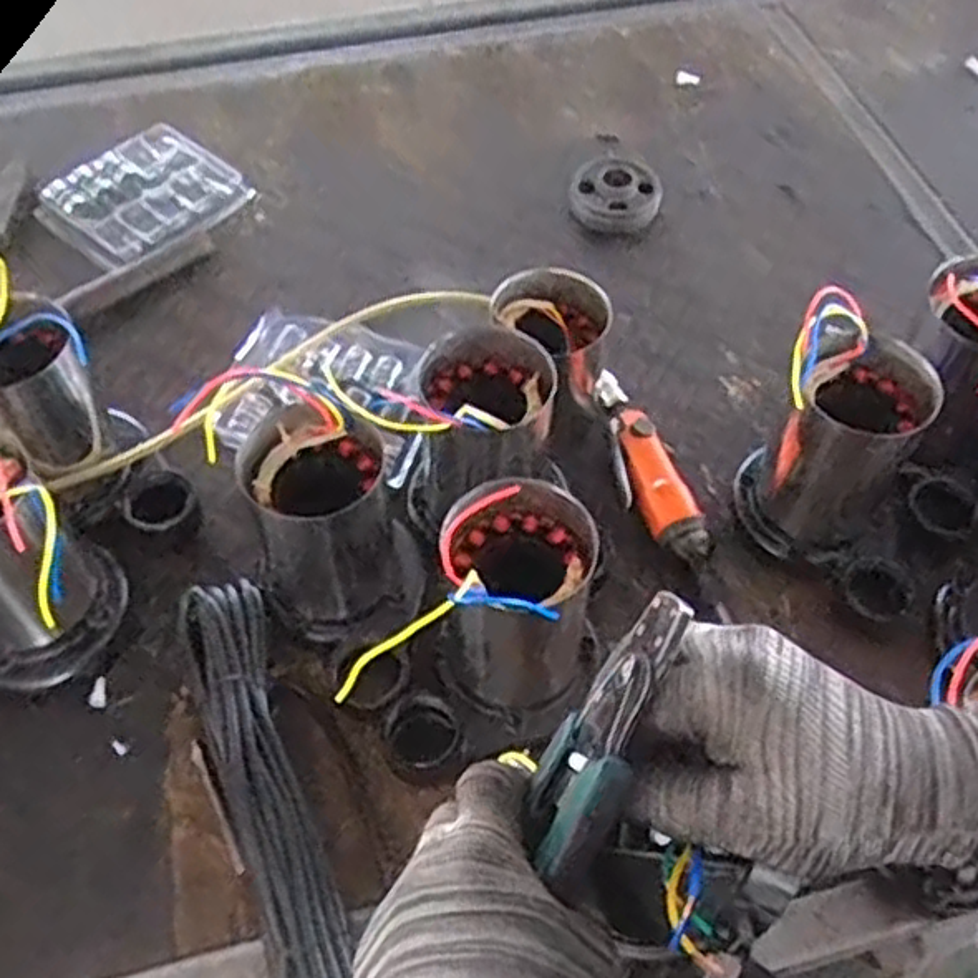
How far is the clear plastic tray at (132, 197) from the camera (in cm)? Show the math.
Opposite edges: (62, 240), (219, 157)
Actual span across the line of sight ≈ 18.2 cm
Span in the image = √((219 - 62)² + (240 - 157)²) = 178 px
Focal length ≈ 970 px
Depth = focal length × actual span / span in the image = 970 × 18.2 / 178 = 99.2 cm
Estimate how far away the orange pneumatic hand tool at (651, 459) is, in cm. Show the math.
Opposite edges: (598, 378), (702, 561)
Actual span across the line of sight ≈ 17.4 cm
Span in the image = √((702 - 598)² + (561 - 378)²) = 210 px
Depth = focal length × actual span / span in the image = 970 × 17.4 / 210 = 80.4 cm
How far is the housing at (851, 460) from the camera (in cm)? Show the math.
Opposite edges: (913, 348), (761, 548)
Actual span across the line of sight ≈ 18.9 cm
Span in the image = √((913 - 761)² + (548 - 348)²) = 251 px
Depth = focal length × actual span / span in the image = 970 × 18.9 / 251 = 73.0 cm
